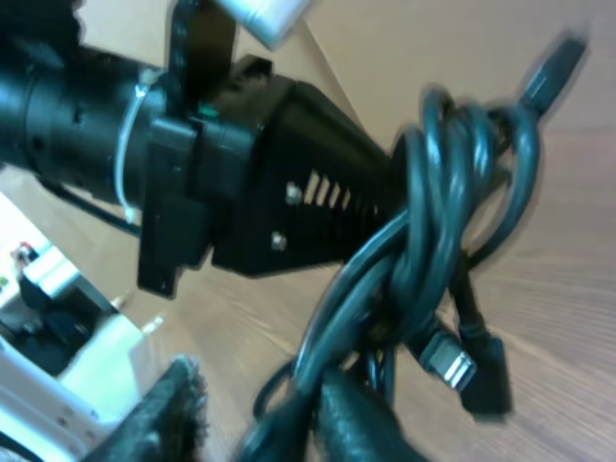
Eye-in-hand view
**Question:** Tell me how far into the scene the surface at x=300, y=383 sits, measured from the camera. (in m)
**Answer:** about 0.091 metres

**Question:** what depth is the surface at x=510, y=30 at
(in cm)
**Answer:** about 64.9 centimetres

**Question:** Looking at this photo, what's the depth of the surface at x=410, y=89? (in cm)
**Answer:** about 88.4 centimetres

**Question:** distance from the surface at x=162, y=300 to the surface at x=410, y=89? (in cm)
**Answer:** about 72.1 centimetres

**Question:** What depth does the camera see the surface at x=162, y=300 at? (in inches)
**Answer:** about 37.5 inches

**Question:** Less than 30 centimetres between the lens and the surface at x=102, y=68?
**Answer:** yep

